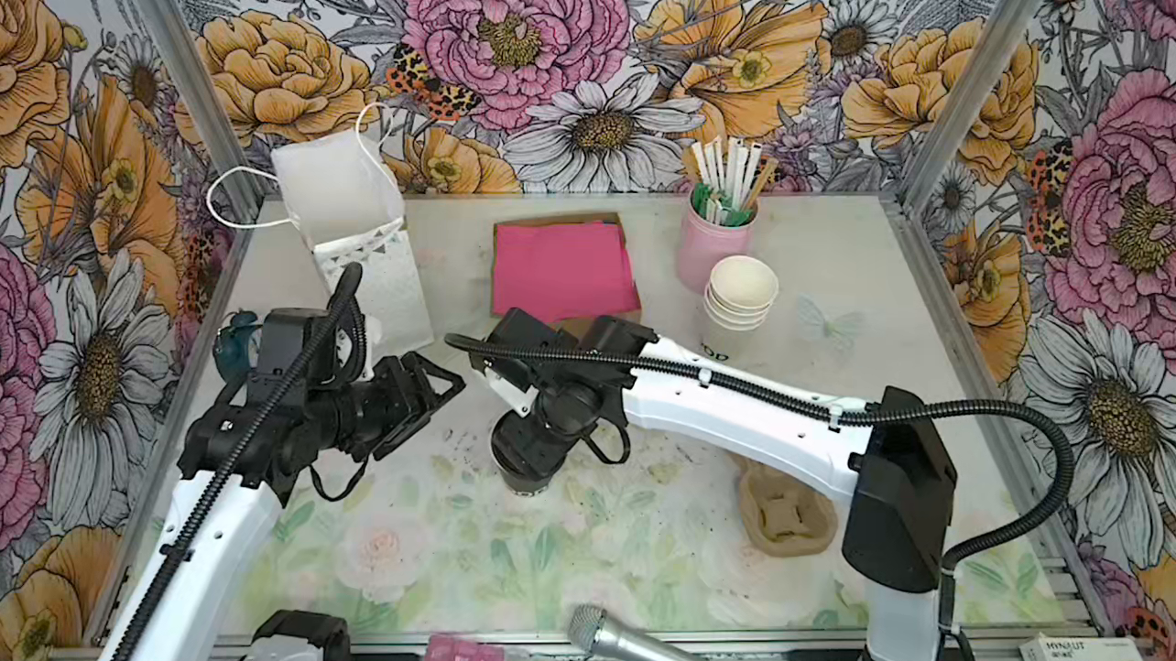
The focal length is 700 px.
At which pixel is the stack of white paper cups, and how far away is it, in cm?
(739, 292), 95.0 cm
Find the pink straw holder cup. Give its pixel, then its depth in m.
(712, 232), 0.995 m
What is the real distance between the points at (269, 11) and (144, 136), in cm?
24.6
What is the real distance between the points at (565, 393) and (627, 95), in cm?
67.1
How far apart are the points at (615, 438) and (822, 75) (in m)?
0.646
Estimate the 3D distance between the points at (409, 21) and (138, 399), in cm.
64.6
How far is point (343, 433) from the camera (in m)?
0.623
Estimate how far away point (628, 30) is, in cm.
102.8
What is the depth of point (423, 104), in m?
1.123
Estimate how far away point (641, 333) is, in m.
0.579
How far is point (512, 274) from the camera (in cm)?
108.7
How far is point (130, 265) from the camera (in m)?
0.926
